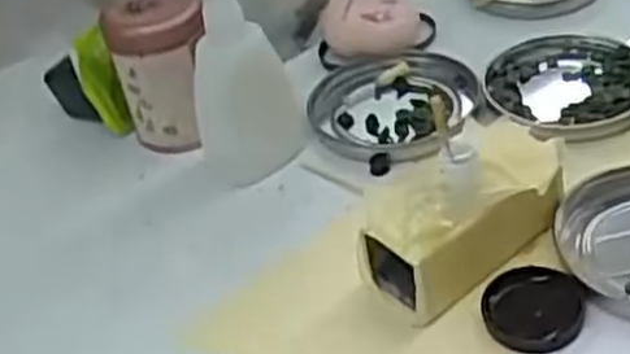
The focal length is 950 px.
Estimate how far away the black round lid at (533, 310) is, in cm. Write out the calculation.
Opposite edges: (480, 307), (585, 307)
Real size ≈ 3.7 cm
Size in the image = 585 - 480 = 105 px
Depth = focal length × real size / size in the image = 950 × 3.7 / 105 = 33.5 cm
